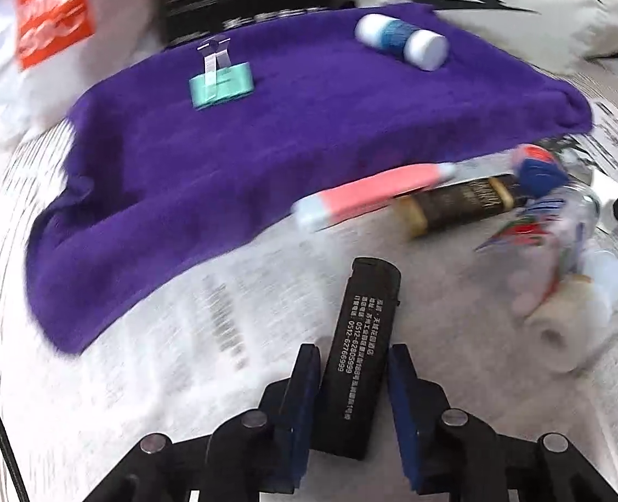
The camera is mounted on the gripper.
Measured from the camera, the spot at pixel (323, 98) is 22 centimeters away.
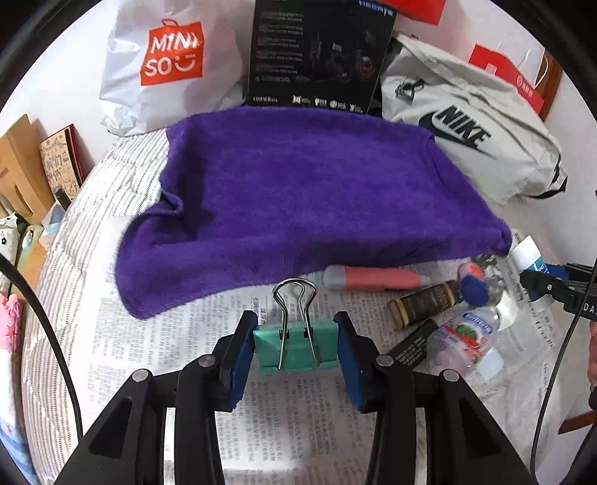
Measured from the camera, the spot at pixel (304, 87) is 29 centimeters away.
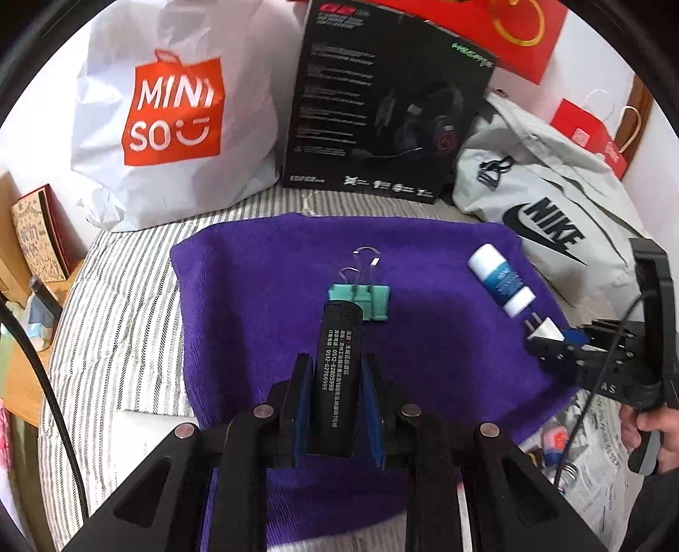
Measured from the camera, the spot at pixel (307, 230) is 21 centimeters away.
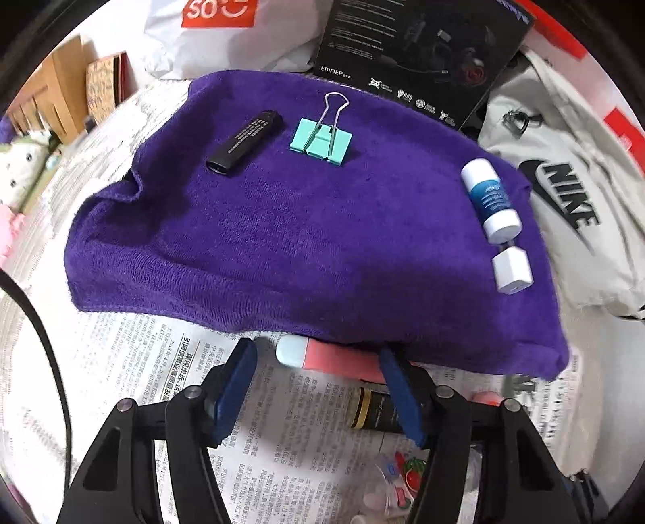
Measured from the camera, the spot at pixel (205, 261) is 13 centimeters away.
